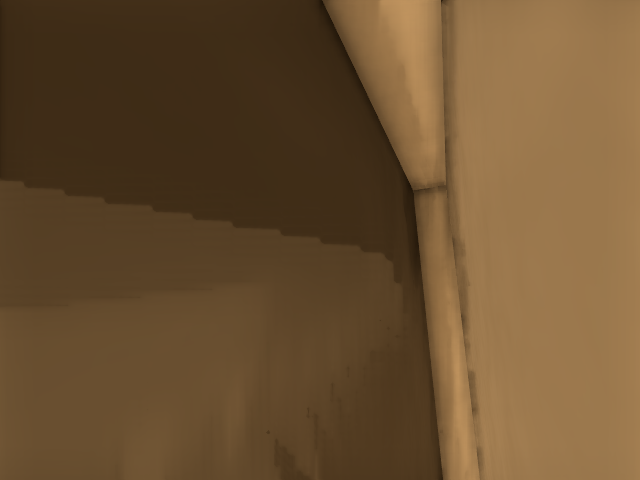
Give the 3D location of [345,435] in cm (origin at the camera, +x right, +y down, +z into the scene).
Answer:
(2.2, 16.8, 26.5)

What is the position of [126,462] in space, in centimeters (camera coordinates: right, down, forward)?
(-5.9, 6.8, 9.4)

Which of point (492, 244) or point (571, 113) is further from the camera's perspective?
point (492, 244)

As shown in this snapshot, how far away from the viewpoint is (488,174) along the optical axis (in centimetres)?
15.5

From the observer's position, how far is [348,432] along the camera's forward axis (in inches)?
10.74

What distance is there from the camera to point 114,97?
10.3 cm

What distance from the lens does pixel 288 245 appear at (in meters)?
0.205

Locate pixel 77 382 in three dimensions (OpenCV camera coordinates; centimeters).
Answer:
(-6.6, 3.9, 8.4)

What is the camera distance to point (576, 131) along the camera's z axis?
54 mm

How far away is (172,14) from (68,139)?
80 mm

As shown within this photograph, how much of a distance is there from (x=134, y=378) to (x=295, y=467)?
13.3cm

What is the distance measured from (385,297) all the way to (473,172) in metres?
0.302

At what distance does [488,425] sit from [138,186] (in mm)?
423

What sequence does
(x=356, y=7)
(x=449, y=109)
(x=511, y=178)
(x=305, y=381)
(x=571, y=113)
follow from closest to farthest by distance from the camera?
(x=571, y=113) → (x=511, y=178) → (x=305, y=381) → (x=356, y=7) → (x=449, y=109)

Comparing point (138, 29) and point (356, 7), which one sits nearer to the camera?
point (138, 29)

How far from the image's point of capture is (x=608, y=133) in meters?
0.045

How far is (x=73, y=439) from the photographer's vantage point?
8.2 cm

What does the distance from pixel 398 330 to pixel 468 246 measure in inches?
10.59

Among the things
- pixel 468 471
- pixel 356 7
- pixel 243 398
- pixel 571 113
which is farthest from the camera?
pixel 468 471

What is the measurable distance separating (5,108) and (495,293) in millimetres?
215

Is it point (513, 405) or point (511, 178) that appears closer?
point (511, 178)

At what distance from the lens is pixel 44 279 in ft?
0.262

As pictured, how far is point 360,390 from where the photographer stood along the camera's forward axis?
0.318 m
